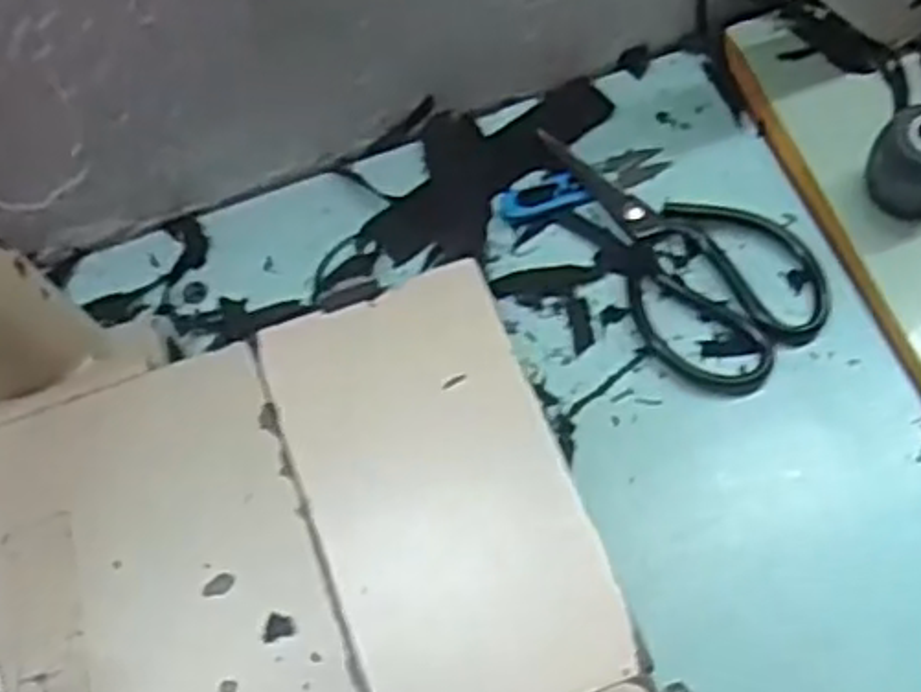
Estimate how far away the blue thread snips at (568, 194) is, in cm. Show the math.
Edges: (494, 209), (658, 153)
True span ~ 9.8 cm
Span in the image = sqrt((658 - 494)**2 + (209 - 153)**2) = 173 px
Focal length ~ 1060 px
Distance from the camera = focal length * true span / span in the image = 1060 * 9.8 / 173 = 60.0 cm
